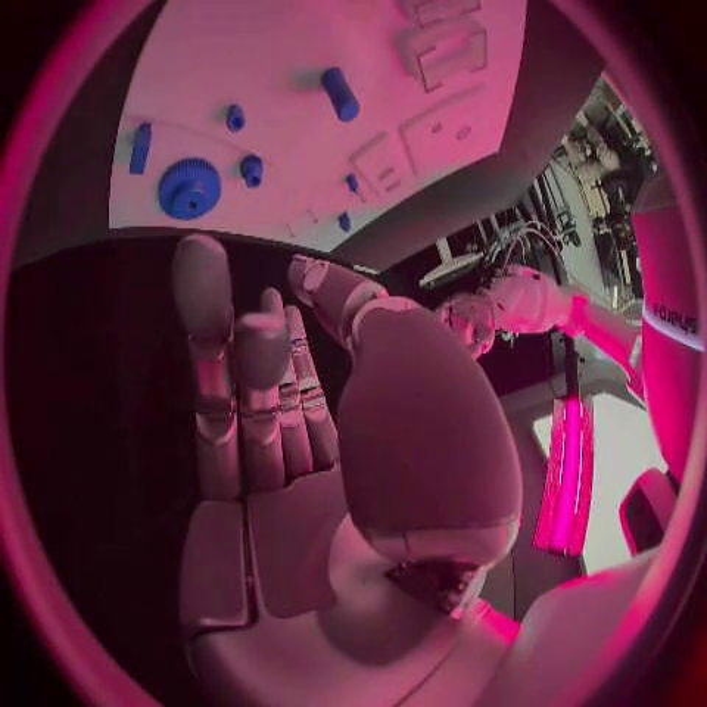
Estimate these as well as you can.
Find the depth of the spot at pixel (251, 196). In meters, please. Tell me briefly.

The camera is separated from the spot at pixel (251, 196) by 0.183 meters.

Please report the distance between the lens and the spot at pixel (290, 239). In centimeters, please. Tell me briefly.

The spot at pixel (290, 239) is at a depth of 30.4 centimeters.

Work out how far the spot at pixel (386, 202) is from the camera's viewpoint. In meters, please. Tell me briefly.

Relative to the camera, the spot at pixel (386, 202) sits at a depth of 0.311 meters.

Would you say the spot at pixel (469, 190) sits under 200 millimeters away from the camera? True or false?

False

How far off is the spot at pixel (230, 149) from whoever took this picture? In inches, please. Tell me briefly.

Seen from the camera, the spot at pixel (230, 149) lies at a depth of 4.7 inches.

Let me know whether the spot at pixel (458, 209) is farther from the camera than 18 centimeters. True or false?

True

